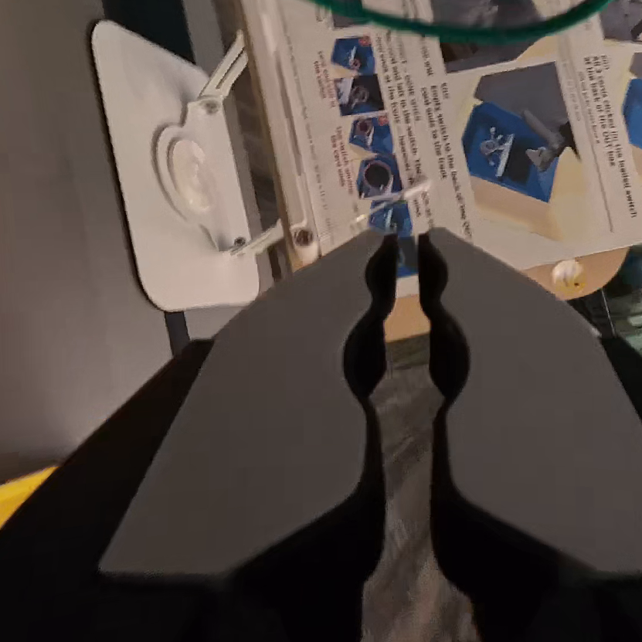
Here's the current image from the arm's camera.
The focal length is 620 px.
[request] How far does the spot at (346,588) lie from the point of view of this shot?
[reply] 79mm
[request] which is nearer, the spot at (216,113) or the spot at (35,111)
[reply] the spot at (35,111)
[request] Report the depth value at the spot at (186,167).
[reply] 533mm
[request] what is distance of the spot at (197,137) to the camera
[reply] 561mm
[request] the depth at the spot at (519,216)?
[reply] 407mm
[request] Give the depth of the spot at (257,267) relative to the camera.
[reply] 621mm
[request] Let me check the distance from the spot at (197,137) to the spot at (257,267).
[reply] 133mm
